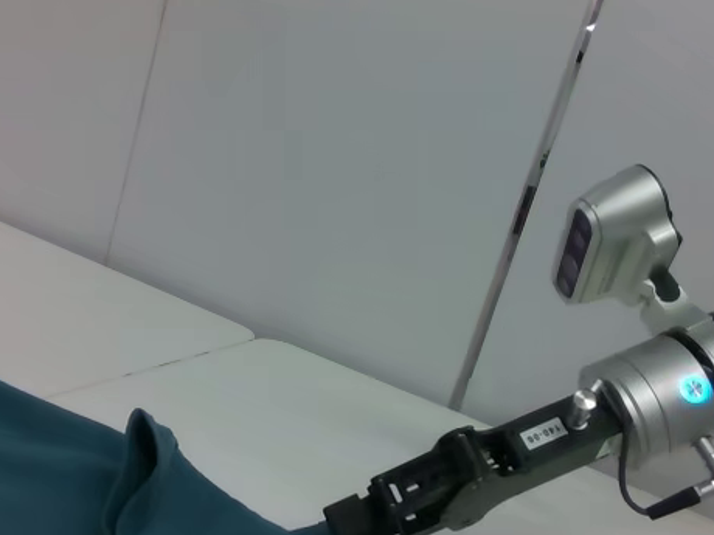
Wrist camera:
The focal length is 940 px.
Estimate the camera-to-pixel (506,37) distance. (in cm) 78.1 cm or so.
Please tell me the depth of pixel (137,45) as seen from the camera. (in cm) Around 89.6 cm.
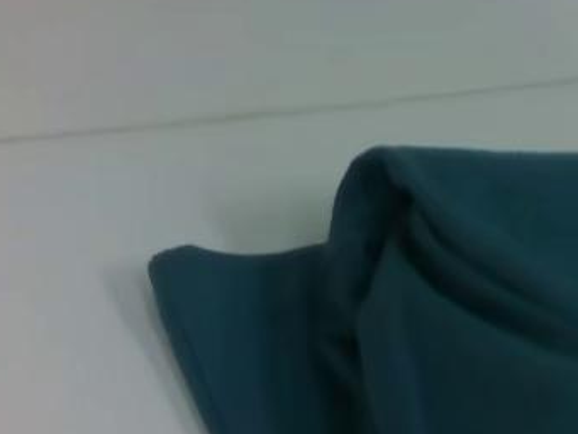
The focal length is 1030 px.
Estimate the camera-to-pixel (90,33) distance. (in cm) 37.4 cm or so.
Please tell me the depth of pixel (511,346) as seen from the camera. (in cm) Around 24.9 cm.
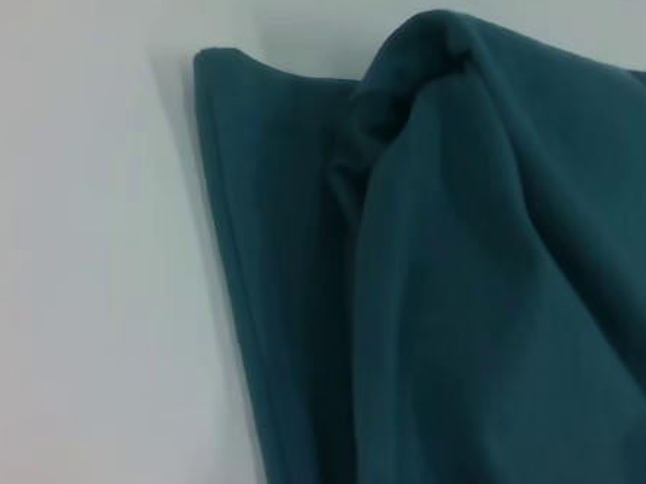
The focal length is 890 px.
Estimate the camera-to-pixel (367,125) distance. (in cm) 25.7 cm or so.
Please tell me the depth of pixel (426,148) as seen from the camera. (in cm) Around 24.4 cm.
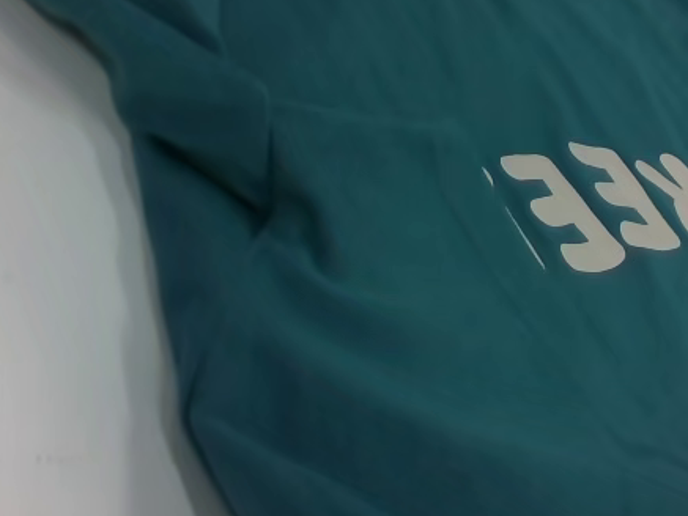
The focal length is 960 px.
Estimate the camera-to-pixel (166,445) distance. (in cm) 21.8 cm or so.
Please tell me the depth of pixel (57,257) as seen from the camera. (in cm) Around 23.5 cm.
